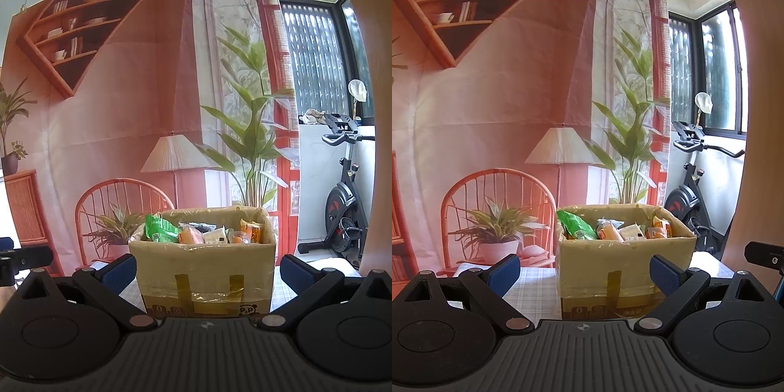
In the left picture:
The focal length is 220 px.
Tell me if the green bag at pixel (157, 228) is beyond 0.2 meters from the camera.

Yes.

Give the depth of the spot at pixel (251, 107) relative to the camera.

Approximately 76.0 centimeters.

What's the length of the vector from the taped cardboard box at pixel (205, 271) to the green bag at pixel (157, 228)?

Roughly 15.7 centimeters.

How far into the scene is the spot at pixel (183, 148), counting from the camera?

It's 76.6 centimeters away.

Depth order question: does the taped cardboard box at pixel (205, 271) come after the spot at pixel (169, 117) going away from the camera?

No.

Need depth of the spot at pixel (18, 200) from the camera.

It's roughly 71.7 centimeters from the lens.

